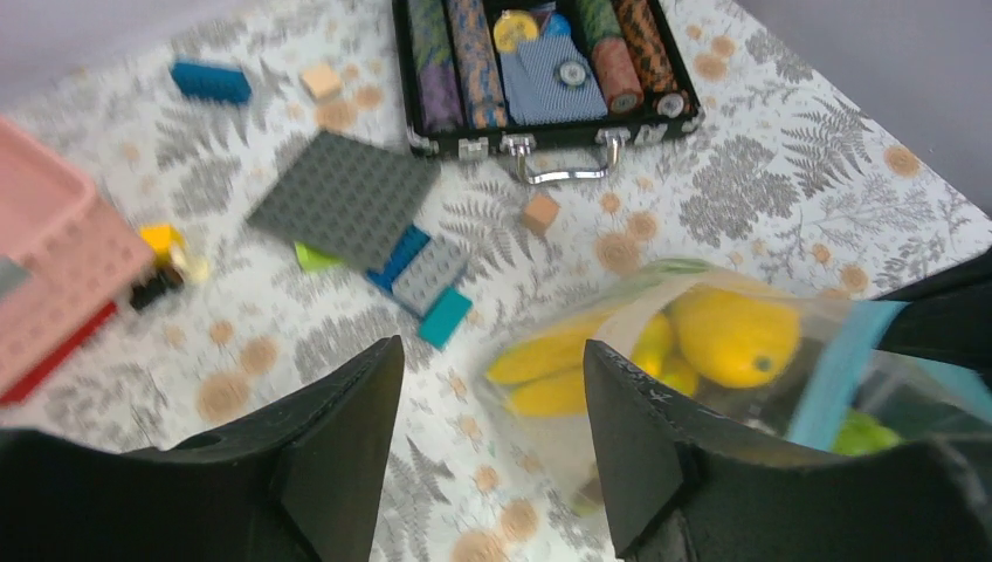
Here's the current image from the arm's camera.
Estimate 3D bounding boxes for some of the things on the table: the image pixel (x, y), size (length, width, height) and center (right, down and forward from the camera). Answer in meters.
- wooden cube: [541, 211]; [0.030, 0.027, 0.025]; [0.041, -0.060, 0.474] m
- dark blue block: [195, 80]; [0.065, 0.021, 0.032]; [-0.276, -0.189, 0.490] m

